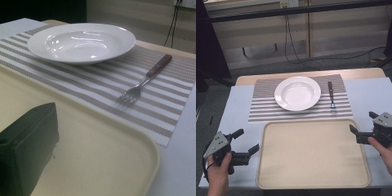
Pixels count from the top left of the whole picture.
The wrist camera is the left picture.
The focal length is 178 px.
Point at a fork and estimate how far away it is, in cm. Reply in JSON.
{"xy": [145, 80], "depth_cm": 30.2}
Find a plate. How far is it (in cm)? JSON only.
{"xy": [81, 41], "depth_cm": 41.2}
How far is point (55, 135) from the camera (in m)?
0.084
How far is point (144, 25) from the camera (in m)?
1.461
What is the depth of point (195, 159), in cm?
18.6
